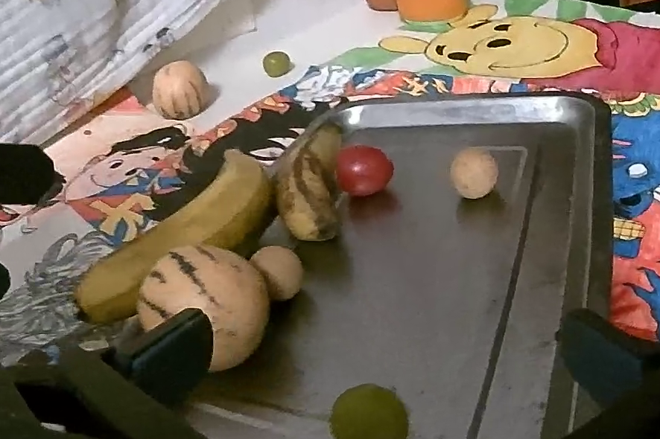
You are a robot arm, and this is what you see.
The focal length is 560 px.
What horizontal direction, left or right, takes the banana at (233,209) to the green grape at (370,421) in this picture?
right
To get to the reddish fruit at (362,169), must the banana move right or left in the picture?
right
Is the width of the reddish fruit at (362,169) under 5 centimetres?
yes
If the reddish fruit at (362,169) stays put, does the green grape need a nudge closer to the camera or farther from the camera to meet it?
farther
